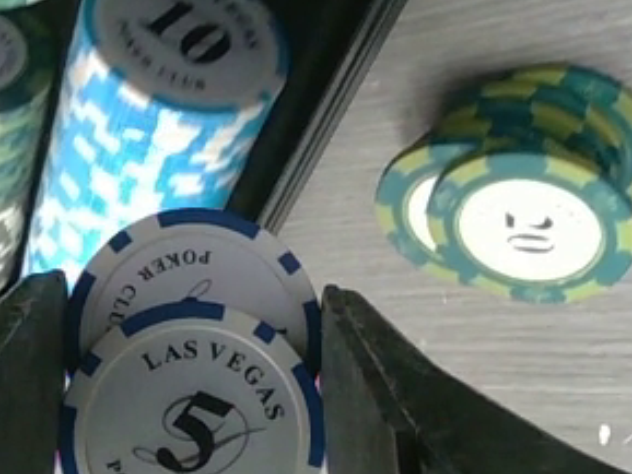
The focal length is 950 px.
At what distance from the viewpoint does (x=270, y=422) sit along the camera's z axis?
13.9 cm

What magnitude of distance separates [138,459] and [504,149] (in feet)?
0.29

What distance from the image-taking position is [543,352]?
24.8 centimetres

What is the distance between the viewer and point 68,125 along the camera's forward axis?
0.569 feet

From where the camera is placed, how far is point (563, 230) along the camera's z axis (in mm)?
186

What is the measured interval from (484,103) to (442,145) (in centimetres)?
1.2

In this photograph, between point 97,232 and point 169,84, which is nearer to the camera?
point 169,84

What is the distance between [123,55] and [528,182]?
0.08m

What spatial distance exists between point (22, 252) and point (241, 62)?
0.09 meters

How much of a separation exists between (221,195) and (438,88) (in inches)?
2.02

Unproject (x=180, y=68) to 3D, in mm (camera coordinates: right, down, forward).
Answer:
(-24, -29, 162)

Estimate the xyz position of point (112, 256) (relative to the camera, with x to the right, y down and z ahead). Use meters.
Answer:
(-0.032, 0.003, 0.144)

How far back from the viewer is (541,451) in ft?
0.28

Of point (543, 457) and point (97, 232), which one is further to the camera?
point (97, 232)

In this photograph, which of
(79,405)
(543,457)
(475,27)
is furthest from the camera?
(475,27)

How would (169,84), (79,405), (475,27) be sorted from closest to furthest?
1. (79,405)
2. (169,84)
3. (475,27)

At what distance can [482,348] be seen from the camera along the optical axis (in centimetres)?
25.5

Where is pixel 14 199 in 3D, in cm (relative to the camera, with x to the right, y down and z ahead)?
(-6.9, -0.8, 20.9)

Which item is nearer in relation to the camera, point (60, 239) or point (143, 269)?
point (143, 269)

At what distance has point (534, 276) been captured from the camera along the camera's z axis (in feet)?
0.64

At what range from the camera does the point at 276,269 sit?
0.15m

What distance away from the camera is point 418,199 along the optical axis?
196 mm
